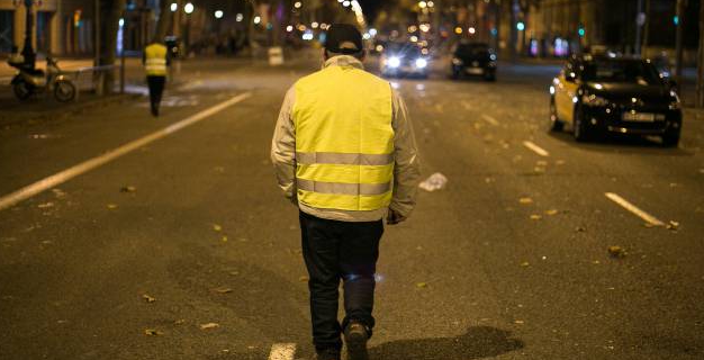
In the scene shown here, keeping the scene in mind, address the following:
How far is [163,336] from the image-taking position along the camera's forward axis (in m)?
6.60

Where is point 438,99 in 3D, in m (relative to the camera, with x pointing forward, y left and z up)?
(33.81, -2.61, 2.44)

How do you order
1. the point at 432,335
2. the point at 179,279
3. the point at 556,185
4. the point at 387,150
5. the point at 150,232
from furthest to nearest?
the point at 556,185 > the point at 150,232 > the point at 179,279 > the point at 432,335 > the point at 387,150

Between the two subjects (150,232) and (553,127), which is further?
(553,127)

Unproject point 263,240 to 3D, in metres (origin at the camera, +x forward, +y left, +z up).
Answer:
(9.91, 0.78, -0.53)

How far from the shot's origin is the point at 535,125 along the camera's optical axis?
24.0 metres

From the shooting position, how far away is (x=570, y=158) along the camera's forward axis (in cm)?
1737

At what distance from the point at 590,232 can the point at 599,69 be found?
34.9 feet

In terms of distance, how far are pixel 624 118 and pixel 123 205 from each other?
1019 cm

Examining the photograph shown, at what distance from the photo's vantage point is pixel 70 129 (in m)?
21.5

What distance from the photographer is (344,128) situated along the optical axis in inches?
214

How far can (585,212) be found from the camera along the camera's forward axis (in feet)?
38.7

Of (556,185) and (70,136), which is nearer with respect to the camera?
(556,185)

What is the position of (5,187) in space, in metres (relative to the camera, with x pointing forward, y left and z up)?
(13.25, 4.12, -0.09)

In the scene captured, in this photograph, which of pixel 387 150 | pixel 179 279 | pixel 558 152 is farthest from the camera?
pixel 558 152

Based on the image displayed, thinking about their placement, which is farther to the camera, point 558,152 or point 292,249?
point 558,152

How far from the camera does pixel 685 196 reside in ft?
43.0

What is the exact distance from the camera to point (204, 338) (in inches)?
260

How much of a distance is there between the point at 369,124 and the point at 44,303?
3.13 m

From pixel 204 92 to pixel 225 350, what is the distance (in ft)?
98.3

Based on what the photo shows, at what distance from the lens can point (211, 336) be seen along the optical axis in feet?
21.7

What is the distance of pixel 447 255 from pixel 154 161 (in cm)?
783

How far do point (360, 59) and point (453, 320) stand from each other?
85.2 inches
